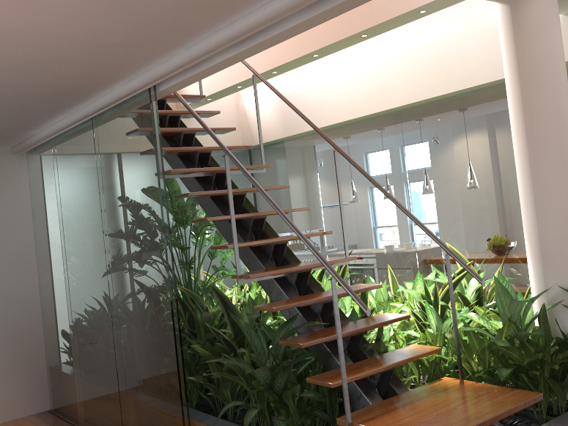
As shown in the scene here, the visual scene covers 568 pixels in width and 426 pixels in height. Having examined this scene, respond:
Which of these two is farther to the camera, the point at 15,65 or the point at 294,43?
the point at 294,43

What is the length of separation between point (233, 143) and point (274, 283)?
368 centimetres

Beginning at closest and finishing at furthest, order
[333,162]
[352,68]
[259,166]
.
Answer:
1. [259,166]
2. [352,68]
3. [333,162]

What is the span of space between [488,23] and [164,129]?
2.42 metres

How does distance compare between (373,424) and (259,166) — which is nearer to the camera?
(373,424)

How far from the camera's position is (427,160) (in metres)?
5.30

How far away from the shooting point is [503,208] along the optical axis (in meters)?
4.75

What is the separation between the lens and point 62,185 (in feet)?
16.7

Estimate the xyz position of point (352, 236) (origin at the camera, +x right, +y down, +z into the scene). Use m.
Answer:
(0.65, 0.22, 6.15)

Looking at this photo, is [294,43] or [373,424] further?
[294,43]

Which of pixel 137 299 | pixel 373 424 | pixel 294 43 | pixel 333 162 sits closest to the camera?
pixel 373 424

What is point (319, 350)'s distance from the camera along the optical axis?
348 cm

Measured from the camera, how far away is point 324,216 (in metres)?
6.46

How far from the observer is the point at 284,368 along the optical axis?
11.1 feet

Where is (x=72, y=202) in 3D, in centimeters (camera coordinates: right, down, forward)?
(-158, -8, 494)

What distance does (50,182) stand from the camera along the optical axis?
5427 millimetres

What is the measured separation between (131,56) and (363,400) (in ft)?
6.72

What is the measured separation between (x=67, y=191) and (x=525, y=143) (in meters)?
3.34

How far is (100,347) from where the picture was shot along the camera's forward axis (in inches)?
185

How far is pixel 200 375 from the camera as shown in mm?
4185

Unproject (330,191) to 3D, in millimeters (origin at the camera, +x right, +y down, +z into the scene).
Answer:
(460, -208, 6339)

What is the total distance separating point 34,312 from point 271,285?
9.95ft

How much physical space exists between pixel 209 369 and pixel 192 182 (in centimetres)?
126
